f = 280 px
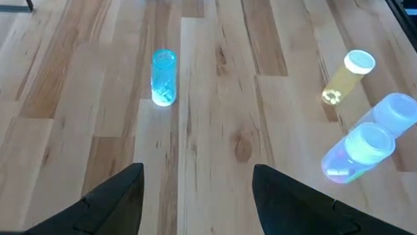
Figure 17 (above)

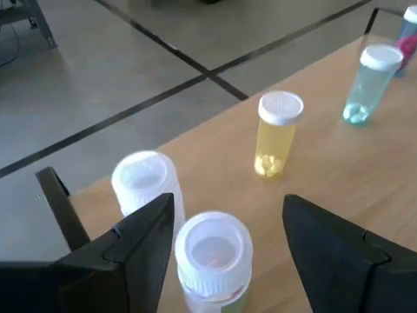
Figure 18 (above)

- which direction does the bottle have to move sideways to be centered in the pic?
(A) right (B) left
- (B) left
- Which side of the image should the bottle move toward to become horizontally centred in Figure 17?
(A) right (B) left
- (B) left
